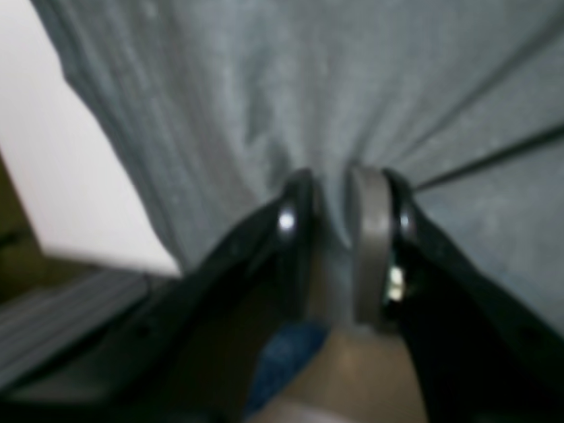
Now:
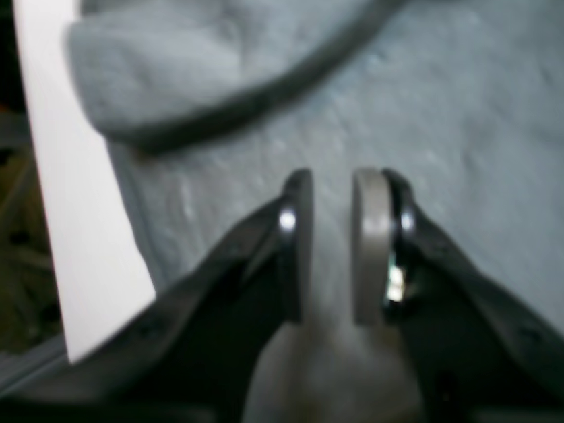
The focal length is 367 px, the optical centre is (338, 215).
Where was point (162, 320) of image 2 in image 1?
on the gripper
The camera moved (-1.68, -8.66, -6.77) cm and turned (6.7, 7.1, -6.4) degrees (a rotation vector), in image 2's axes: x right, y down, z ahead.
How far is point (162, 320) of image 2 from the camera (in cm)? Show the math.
Match in image 1: it moves with the camera, so can't triangulate
Depth by eye ~ 6.4 cm
